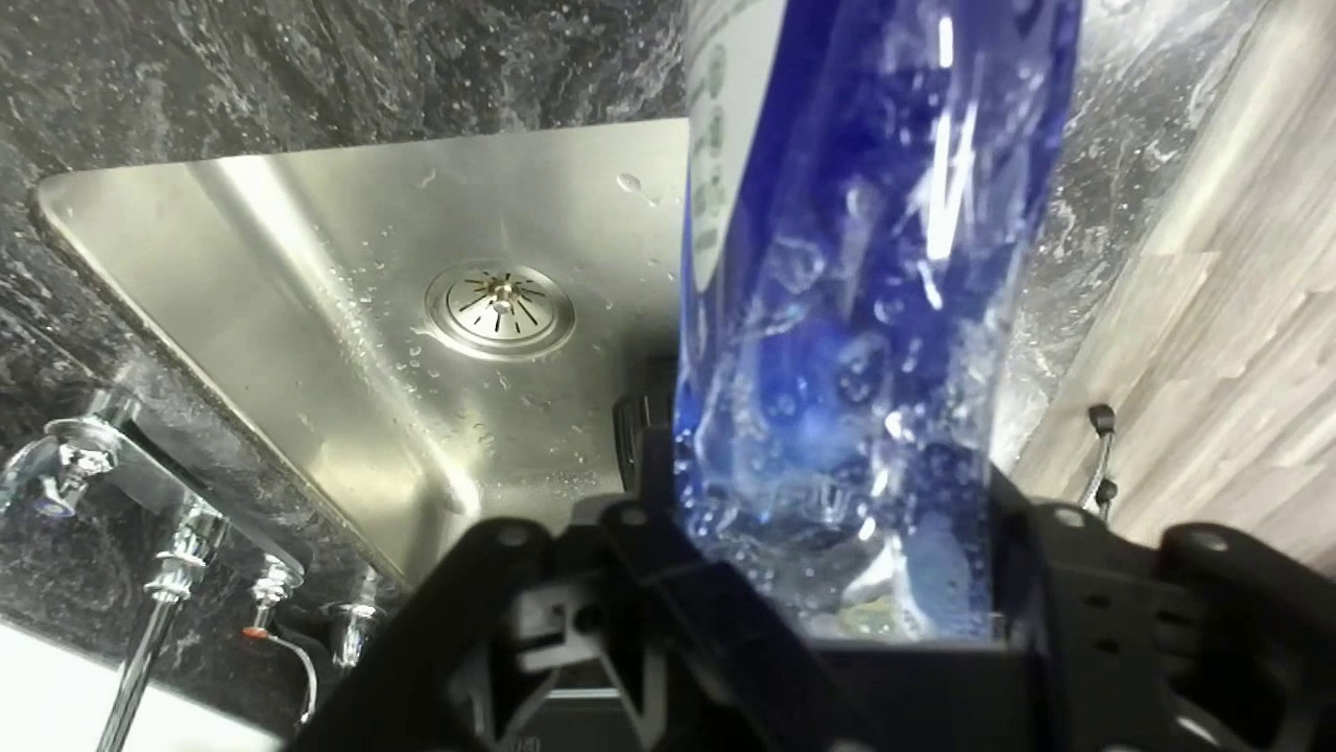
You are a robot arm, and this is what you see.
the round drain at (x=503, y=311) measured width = 4 inches
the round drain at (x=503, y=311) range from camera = 24 inches
